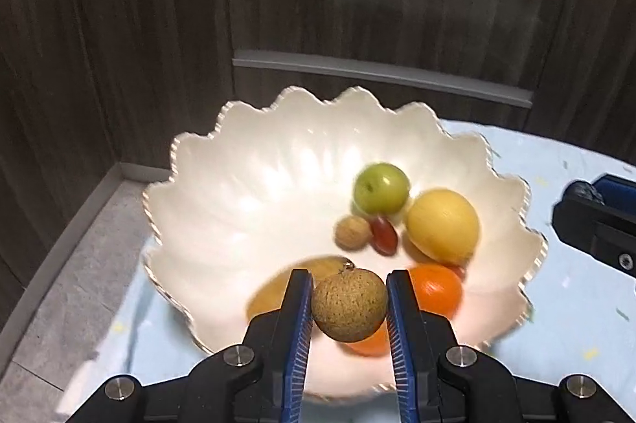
the lemon width (real) (centimetres) ... 6
closer to viewer the small tan longan vs the scalloped white bowl ... small tan longan
est. distance the scalloped white bowl @ [238, 195] to the green fruit @ [381, 186] (centimetres) ... 12
the lemon @ [443, 218]–the oranges @ [436, 290] distance (centimetres) ... 6
